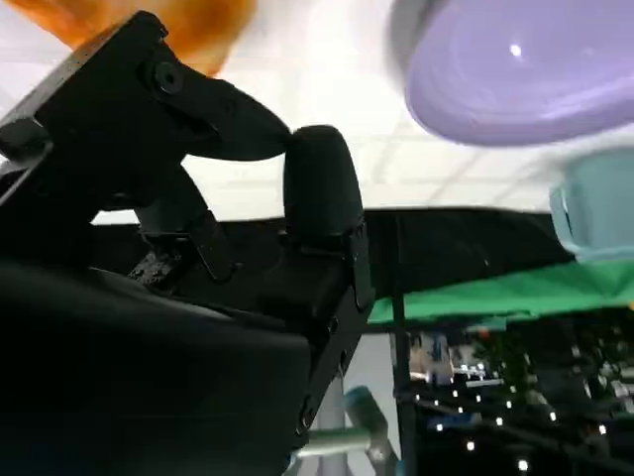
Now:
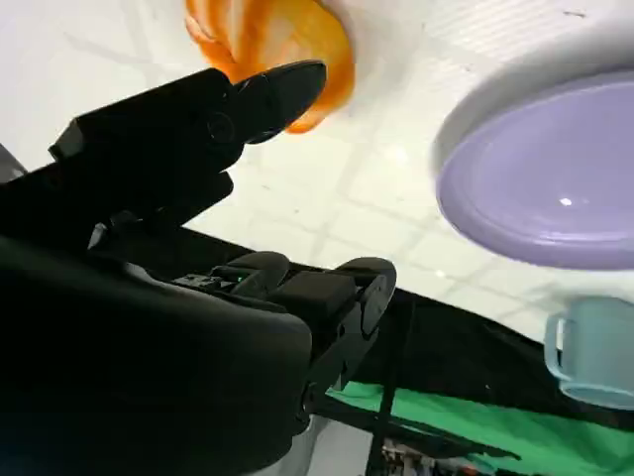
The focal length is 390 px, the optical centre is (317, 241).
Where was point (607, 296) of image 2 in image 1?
[607, 148]
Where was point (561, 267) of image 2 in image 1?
[564, 138]
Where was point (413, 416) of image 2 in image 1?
[425, 312]
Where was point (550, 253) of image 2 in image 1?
[548, 126]
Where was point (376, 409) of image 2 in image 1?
[391, 318]
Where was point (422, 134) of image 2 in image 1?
[367, 27]
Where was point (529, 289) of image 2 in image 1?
[521, 166]
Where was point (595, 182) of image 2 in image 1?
[602, 22]
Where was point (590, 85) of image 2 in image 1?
out of view
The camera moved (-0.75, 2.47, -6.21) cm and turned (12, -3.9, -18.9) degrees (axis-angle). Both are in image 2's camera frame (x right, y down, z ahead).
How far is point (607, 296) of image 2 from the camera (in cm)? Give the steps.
In image 1: (607, 148)
Lens distortion: small
Corrected for the turn = (607, 148) rotated by (-12, 3.9, 18.9) degrees = (651, 335)
Disparity in x = 651 − 607 = 44 px
Pixels from centre = 651 − 317 = 334 px
Depth = (focal length × move right − pixels from centre × move ahead) / disparity = (390 × (-0.75) − 334 × (-6.21)) / 44 = (-292.5 − (-2074.14)) / 44 = 1781.64 / 44 = 40.5 cm
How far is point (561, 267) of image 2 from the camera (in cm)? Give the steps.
In image 1: (564, 138)
Lens distortion: small
Corrected for the turn = (564, 138) rotated by (-12, 3.9, 18.9) degrees = (607, 310)
Disparity in x = 607 − 561 = 46 px
Pixels from centre = 607 − 317 = 290 px
Depth = (focal length × move right − pixels from centre × move ahead) / disparity = (390 × (-0.75) − 290 × (-6.21)) / 46 = (-292.5 − (-1800.9)) / 46 = 1508.4 / 46 = 32.8 cm
